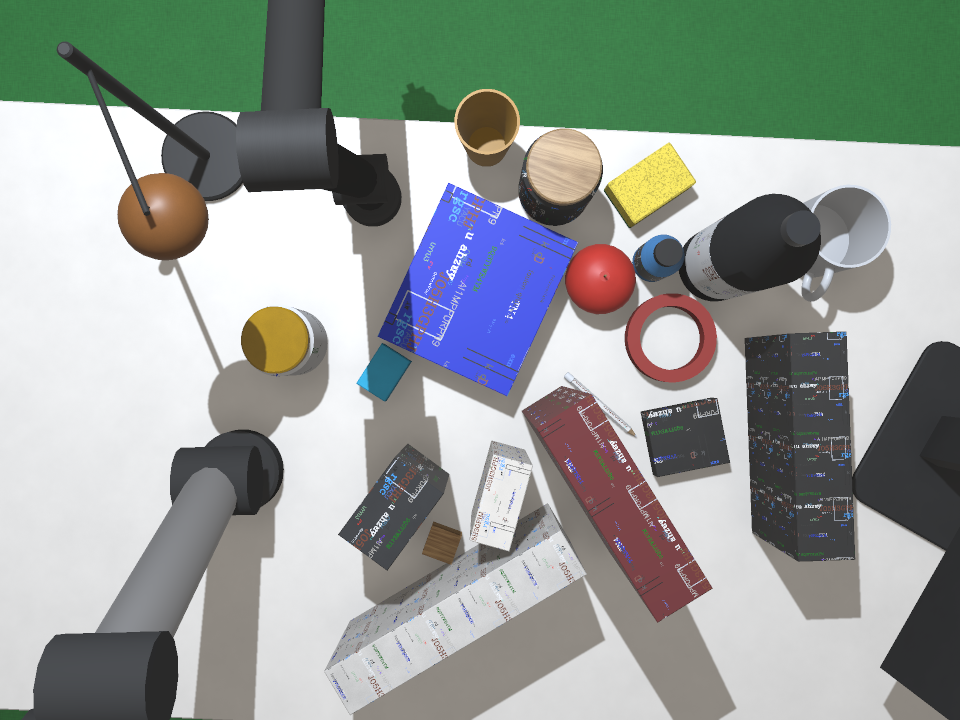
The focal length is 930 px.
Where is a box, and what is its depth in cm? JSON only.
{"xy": [500, 496], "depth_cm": 94.8}
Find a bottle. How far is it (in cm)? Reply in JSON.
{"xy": [752, 249], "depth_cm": 87.1}
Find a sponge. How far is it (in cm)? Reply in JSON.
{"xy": [649, 185], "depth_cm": 108.8}
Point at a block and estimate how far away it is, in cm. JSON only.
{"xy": [442, 543], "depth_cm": 109.8}
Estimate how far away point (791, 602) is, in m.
1.126
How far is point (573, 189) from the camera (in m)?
0.986
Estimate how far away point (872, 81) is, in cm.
200.2
